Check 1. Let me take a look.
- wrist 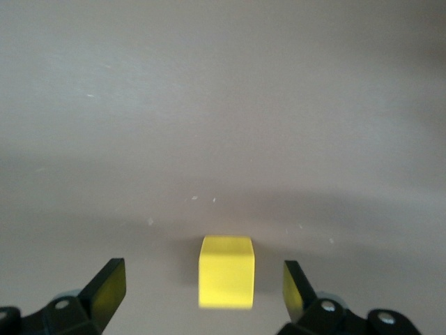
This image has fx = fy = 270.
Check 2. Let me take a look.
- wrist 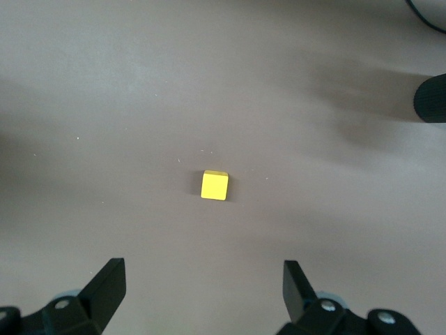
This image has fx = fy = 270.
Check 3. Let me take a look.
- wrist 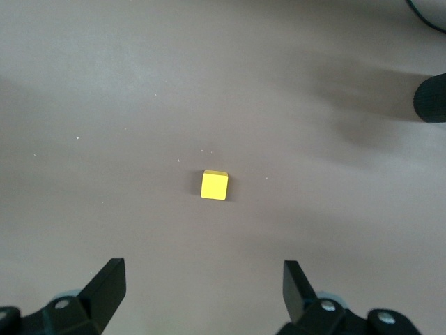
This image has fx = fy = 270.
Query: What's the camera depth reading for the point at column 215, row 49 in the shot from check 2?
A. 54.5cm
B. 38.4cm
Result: A.
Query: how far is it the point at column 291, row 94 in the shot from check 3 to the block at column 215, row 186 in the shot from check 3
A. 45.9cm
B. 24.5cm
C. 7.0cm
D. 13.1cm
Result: B.
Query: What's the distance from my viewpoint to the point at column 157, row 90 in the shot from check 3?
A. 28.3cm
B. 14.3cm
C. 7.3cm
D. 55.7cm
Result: D.
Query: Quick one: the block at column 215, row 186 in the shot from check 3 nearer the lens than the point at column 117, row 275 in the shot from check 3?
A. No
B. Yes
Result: A.
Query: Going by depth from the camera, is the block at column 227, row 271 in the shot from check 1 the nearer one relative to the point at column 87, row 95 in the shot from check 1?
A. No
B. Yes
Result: B.
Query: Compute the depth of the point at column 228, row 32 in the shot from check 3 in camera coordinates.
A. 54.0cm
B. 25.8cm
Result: A.
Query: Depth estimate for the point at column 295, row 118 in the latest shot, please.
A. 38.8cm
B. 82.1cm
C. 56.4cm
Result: C.
